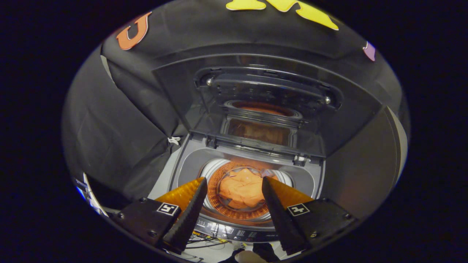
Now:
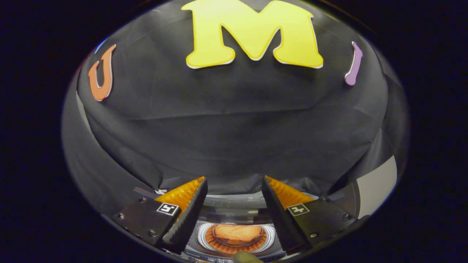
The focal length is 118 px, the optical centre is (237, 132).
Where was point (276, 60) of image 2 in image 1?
[299, 15]
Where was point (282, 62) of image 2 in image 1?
[304, 17]
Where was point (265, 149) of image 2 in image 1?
hidden
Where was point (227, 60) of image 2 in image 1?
[259, 7]
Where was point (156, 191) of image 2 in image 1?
[169, 139]
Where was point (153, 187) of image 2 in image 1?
[166, 134]
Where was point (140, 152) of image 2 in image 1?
[160, 92]
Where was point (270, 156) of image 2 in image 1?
hidden
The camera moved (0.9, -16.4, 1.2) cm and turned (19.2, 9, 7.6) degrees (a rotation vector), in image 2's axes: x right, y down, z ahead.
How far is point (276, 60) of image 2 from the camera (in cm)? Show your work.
Match in image 1: (299, 15)
Lens distortion: too large to triangulate
Depth by eye ≈ 23.5 cm
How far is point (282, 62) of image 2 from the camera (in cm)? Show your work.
Match in image 1: (304, 17)
Lens distortion: too large to triangulate
Depth by eye ≈ 23.6 cm
